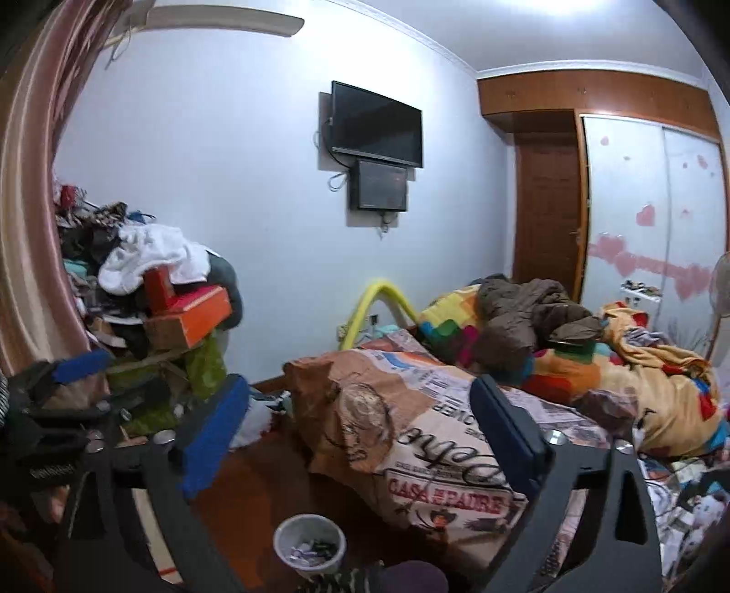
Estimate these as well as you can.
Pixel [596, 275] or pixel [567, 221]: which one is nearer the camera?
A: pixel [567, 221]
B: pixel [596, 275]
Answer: B
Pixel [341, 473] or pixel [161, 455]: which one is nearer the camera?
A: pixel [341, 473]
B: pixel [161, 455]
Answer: B
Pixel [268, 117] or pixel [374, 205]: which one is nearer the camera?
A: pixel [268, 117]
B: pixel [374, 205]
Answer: A
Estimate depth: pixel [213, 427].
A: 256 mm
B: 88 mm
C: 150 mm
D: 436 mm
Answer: B
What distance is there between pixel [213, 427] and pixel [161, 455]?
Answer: 25 mm
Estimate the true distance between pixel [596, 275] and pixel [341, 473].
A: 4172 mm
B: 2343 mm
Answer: B
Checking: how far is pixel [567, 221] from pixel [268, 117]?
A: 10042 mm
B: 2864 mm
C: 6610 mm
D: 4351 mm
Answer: B
